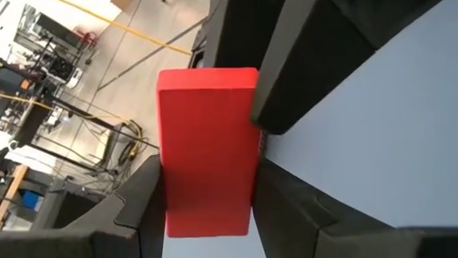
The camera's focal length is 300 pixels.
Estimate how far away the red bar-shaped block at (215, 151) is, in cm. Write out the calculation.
True span ≈ 3.4 cm
Edges: (160, 154), (257, 150)
Span in pixels = √((257 − 160)² + (154 − 150)²) = 97 px
Depth = focal length × true span / span in pixels = 300 × 3.4 / 97 = 10.5 cm
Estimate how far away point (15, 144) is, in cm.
240.9
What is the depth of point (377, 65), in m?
0.316
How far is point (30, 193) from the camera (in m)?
2.472
